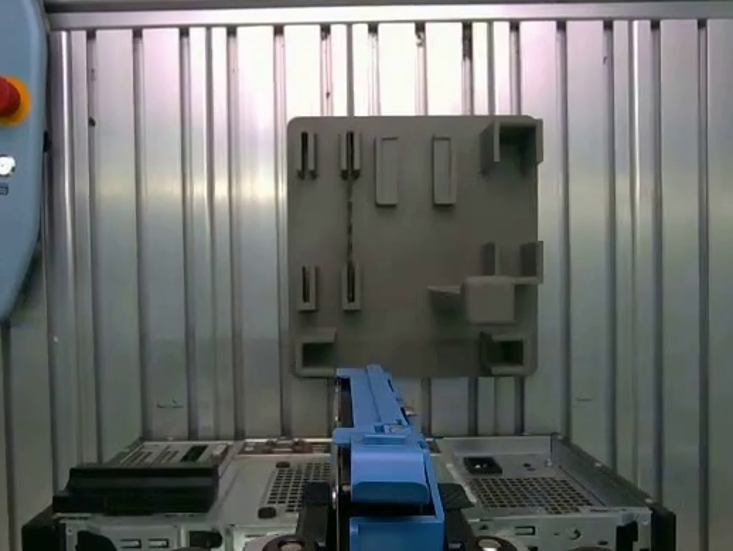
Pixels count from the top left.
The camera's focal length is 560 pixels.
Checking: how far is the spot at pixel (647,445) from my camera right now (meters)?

0.481

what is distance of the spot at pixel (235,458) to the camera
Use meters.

0.416

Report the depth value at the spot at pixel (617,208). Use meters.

0.484

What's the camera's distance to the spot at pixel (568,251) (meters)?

0.482

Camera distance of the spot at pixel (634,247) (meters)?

0.484

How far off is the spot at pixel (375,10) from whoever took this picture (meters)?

0.478

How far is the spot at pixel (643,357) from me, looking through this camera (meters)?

0.482

